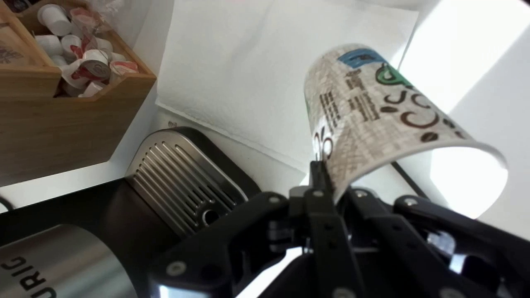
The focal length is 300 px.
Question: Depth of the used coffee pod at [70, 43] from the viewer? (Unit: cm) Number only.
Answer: 41.8

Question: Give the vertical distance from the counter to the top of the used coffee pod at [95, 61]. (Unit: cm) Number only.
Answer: 6.9

